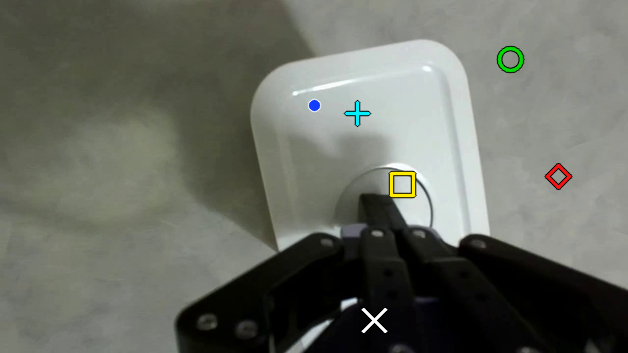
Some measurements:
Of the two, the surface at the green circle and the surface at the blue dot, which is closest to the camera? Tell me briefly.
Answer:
The surface at the blue dot, I think.
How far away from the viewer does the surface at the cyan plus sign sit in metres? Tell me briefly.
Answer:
Approximately 0.16 m.
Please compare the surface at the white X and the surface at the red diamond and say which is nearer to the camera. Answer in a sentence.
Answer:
The surface at the white X is the nearer one.
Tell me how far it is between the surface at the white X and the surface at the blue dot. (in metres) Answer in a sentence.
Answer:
I get 0.10 m.
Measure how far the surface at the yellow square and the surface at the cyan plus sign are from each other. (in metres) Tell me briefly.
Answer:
Just about 0.04 m.
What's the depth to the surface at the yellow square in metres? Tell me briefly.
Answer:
Close to 0.17 m.
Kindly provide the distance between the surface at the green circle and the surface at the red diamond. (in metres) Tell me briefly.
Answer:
Straight line: 0.13 m.
